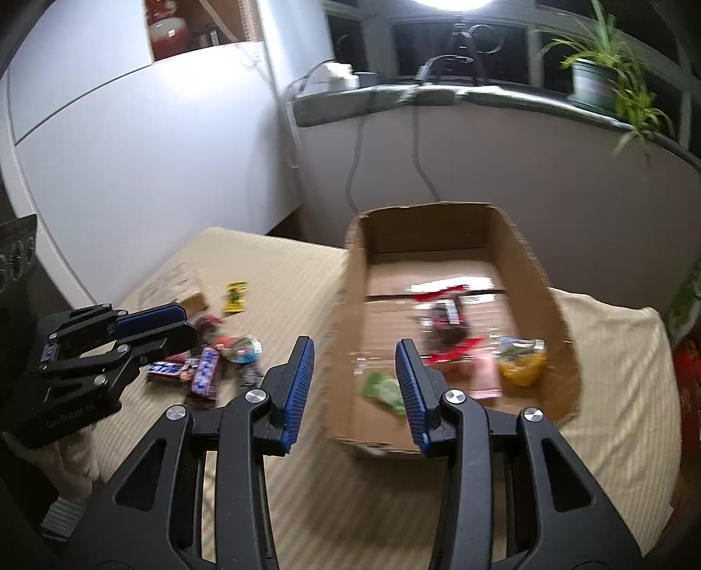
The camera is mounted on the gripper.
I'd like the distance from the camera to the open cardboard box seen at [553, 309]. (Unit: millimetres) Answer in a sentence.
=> Relative to the camera, the open cardboard box seen at [553, 309] sits at a depth of 170 mm.
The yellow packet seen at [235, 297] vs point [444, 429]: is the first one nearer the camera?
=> No
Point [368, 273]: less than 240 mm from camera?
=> No
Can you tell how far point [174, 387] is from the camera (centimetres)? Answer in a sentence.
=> The estimated depth of point [174, 387] from the camera is 23.4 cm.
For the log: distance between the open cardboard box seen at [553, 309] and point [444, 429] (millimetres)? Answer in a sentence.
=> As the crow flies, the open cardboard box seen at [553, 309] to point [444, 429] is 169 mm.
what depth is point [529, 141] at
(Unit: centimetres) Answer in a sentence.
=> The range from the camera to point [529, 141] is 38.5 cm.
